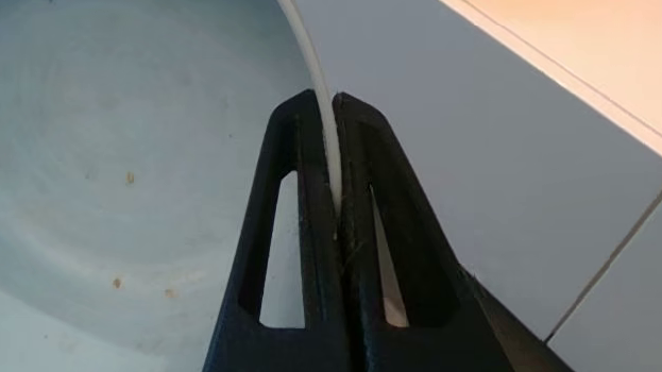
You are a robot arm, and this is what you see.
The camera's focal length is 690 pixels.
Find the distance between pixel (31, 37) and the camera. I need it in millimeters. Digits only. 165
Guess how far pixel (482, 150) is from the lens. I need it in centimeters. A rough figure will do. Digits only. 70
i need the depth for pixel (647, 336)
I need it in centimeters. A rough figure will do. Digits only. 66
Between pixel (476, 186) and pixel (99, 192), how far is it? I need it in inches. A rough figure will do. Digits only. 23
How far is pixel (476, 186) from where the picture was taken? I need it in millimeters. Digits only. 733
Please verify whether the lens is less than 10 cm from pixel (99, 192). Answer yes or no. No.
